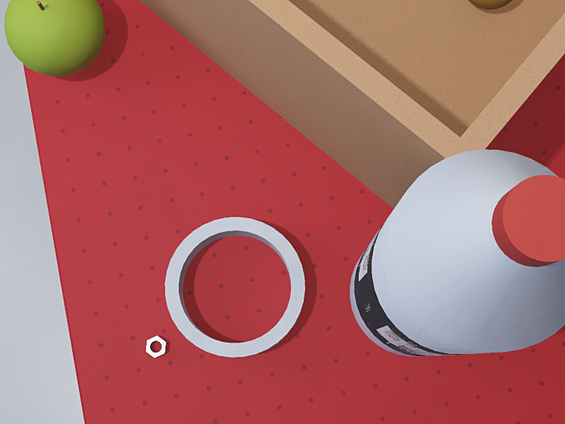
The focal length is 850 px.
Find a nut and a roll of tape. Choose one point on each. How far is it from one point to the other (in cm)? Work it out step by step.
Nut: pixel (150, 344), depth ≈ 58.3 cm
Roll of tape: pixel (203, 240), depth ≈ 57.8 cm
Offset in the image plane ≈ 8.0 cm
Depth offset = 58.3 - 57.8 = 0.5 cm
Total distance = √(offset in the image plane² + depth offset²) = √(8.0² + 0.5²) = 8.0 cm
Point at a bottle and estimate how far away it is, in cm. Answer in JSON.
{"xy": [467, 260], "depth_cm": 32.4}
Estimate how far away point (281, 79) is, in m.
0.535
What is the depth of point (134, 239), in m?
0.602
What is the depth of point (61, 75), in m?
0.600
